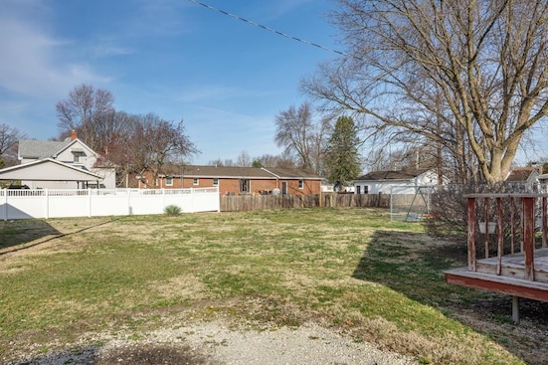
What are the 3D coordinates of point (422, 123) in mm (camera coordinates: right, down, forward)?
(5437, -2147, 13714)

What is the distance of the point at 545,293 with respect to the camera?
3.68m

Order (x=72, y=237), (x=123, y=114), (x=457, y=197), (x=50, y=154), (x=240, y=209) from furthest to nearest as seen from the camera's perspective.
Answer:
(x=123, y=114), (x=50, y=154), (x=240, y=209), (x=72, y=237), (x=457, y=197)

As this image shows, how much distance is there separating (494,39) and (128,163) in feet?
81.0

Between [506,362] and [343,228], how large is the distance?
11.7m

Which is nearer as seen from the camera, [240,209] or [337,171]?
[240,209]

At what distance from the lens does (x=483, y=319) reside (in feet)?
14.3

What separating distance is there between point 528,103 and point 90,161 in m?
35.7

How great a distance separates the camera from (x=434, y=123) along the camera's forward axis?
13.8 m

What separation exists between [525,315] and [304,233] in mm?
8951

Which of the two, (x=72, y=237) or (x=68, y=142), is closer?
(x=72, y=237)

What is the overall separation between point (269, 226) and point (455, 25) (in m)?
9.81

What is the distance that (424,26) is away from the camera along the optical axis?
11.4m

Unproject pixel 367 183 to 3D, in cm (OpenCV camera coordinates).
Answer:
(1013, 12, 4040)

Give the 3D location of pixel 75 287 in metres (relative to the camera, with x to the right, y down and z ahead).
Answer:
(-3.13, 1.66, 5.88)

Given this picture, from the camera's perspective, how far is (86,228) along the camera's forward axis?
14560mm

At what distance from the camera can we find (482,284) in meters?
4.27

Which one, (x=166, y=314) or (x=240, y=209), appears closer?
(x=166, y=314)

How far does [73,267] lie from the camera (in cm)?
748

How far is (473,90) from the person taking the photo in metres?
10.9

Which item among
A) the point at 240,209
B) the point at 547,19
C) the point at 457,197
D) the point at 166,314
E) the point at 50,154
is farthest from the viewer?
the point at 50,154

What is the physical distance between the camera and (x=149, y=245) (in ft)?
34.1

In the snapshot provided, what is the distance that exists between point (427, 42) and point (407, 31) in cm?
88
